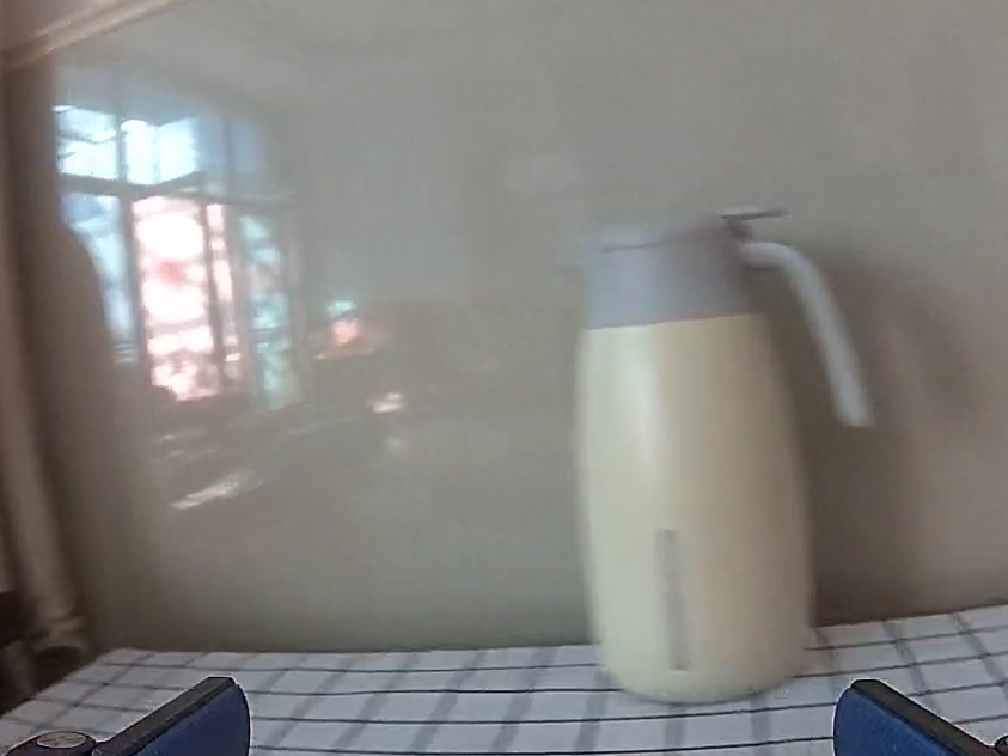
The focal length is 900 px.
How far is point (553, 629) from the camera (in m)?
0.67
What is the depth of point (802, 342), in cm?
60.1
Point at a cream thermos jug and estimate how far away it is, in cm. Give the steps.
Pixel: (695, 522)
Endpoints: (710, 217), (739, 695)
Size in pixels = sqrt((739 - 710)^2 + (695 - 217)^2) = 479 px
Physical size: about 27.1 cm
Distance from the camera = focal length * physical size / size in pixels = 900 * 27.1 / 479 = 50.9 cm
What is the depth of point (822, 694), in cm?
48.8
